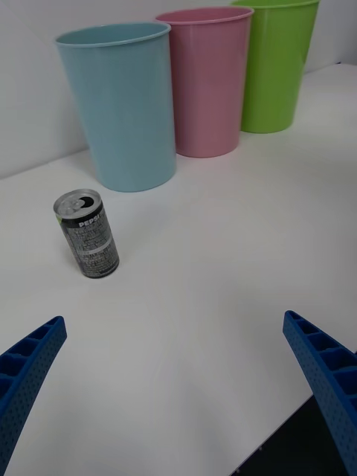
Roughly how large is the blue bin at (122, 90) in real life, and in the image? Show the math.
True size ≈ 26.1 cm
Edge pixels: (112, 24), (119, 190)
Size in the image = √((119 - 112)² + (190 - 24)²) = 166 px
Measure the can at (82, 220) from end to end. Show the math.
True size ≈ 11.0 cm
Edge pixels: (72, 191), (103, 276)
Size in the image = √((103 - 72)² + (276 - 191)²) = 90 px
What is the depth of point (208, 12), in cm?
52.7
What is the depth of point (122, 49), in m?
0.356
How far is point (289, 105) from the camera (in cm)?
60.2
